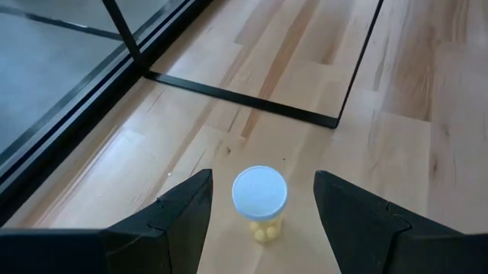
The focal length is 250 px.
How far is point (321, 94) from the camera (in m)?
0.227
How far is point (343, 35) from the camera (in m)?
0.273
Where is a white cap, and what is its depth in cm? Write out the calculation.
Position in the image: (260, 191)
Endpoints: (232, 193), (287, 193)
Span in pixels = 287 − 232 = 55 px
Actual span ≈ 2.6 cm
Distance from the camera = focal length × actual span ÷ span in pixels = 250 × 2.6 ÷ 55 = 11.8 cm
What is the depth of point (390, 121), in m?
0.203
